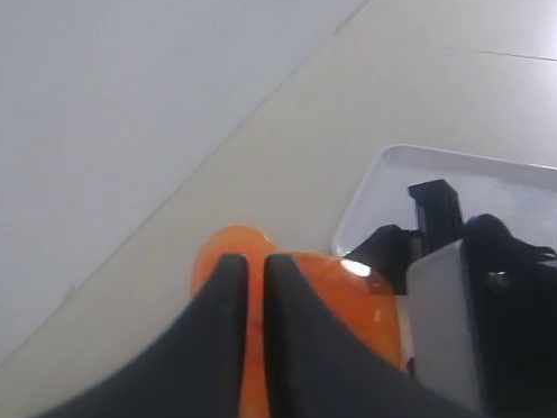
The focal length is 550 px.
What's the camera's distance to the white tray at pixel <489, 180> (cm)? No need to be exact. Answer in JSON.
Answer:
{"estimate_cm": 55}
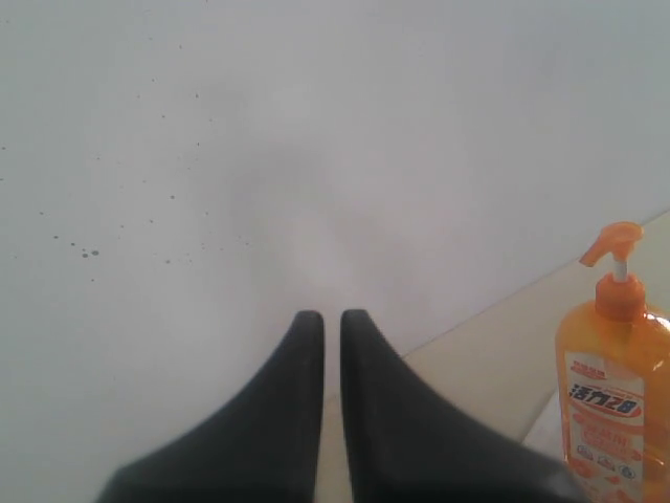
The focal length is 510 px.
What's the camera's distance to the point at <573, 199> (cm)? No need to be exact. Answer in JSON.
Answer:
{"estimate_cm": 81}
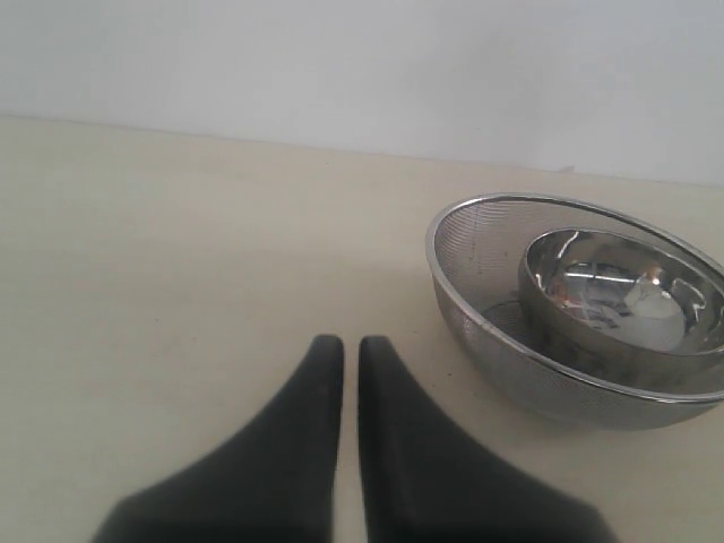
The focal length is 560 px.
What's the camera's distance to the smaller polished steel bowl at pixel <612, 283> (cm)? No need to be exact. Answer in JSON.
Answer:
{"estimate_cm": 35}
